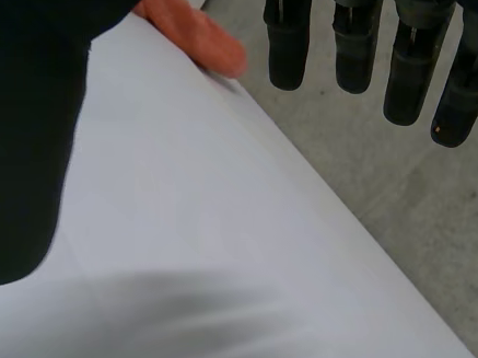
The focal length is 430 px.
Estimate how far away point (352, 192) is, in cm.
72.2
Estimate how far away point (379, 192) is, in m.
0.698
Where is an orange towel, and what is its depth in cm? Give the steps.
Pixel: (188, 27)
Edges: (181, 49), (207, 16)
Apparent span = sqrt((207 - 181)**2 + (49 - 16)**2) = 42 px
Real span ~ 6.7 cm
Depth = focal length * real span / apparent span = 430 * 6.7 / 42 = 68.6 cm
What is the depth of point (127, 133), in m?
0.354
